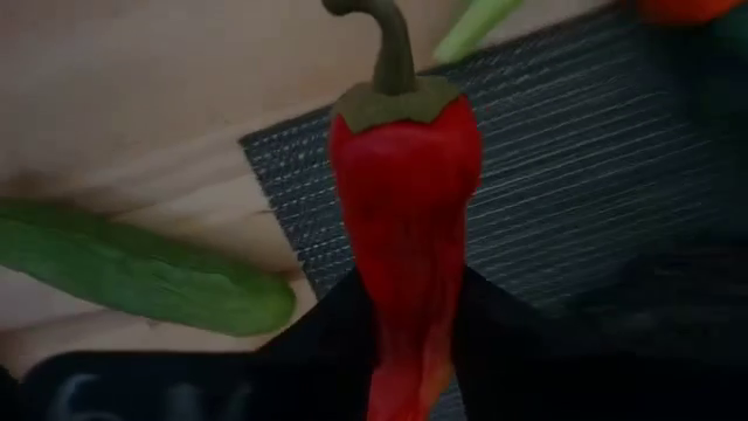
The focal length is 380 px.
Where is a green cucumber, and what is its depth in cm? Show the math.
Location: (139, 275)
Endpoints: (128, 312), (153, 233)
Size in pixels = sqrt((153 - 128)^2 + (312 - 233)^2) = 83 px
Actual size ≈ 4.1 cm
Depth = focal length * actual size / size in pixels = 380 * 4.1 / 83 = 18.8 cm
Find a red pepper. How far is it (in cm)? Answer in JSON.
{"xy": [407, 222], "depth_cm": 7.6}
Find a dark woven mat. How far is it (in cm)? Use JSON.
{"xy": [608, 152], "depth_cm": 20.2}
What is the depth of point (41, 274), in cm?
18.0
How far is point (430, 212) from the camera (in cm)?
7.5
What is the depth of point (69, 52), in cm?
17.1
